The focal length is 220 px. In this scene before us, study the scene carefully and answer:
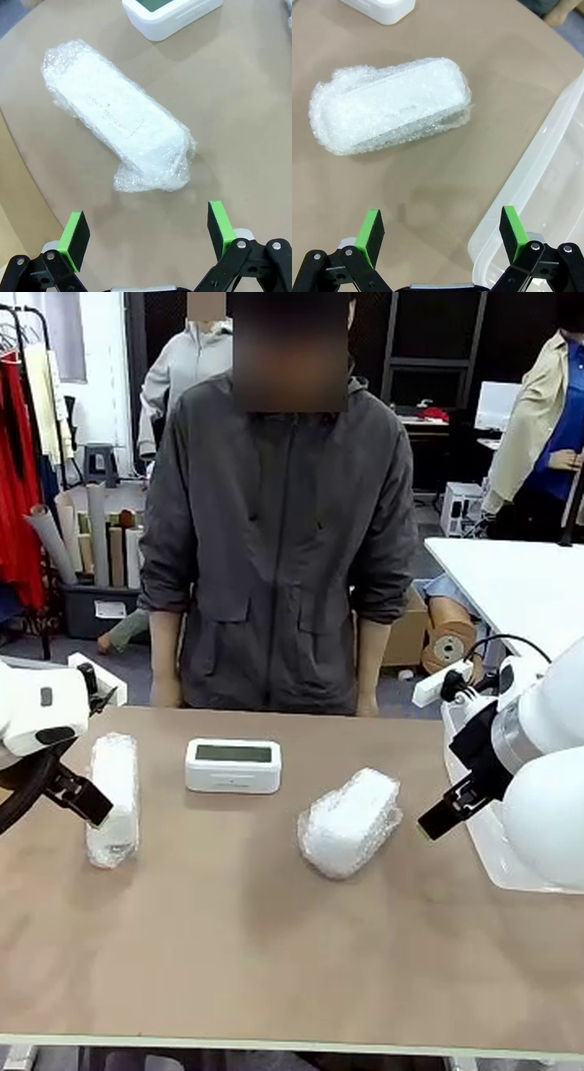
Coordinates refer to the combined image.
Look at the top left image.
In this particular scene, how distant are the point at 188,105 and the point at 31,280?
228 mm

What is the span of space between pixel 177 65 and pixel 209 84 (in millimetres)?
46

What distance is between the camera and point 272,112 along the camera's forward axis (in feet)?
0.772

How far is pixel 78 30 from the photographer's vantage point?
28.9 centimetres

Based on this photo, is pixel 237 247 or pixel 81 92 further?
pixel 81 92

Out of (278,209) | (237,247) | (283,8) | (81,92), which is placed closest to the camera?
(237,247)

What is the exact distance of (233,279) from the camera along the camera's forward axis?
0.072 meters

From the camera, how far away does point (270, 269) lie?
0.263ft

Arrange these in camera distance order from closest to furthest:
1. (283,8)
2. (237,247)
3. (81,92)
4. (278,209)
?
(237,247)
(81,92)
(278,209)
(283,8)

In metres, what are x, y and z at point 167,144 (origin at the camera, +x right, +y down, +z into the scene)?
(0.016, -0.001, 0.171)

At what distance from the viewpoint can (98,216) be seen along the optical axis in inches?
9.89

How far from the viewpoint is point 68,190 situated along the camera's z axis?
26.1 cm

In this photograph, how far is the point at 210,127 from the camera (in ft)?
0.802

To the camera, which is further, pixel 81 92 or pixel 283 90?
pixel 283 90

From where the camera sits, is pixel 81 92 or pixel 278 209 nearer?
pixel 81 92

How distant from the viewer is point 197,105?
0.250 m

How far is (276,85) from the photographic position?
23.8 centimetres

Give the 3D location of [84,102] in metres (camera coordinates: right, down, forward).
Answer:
(-0.053, -0.038, 0.186)

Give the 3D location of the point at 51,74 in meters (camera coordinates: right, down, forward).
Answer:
(-0.093, -0.071, 0.196)

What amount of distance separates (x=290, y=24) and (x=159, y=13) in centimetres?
18.9

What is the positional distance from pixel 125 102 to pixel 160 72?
10.3cm

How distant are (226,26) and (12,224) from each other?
1.136 ft

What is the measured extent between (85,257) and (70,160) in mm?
126
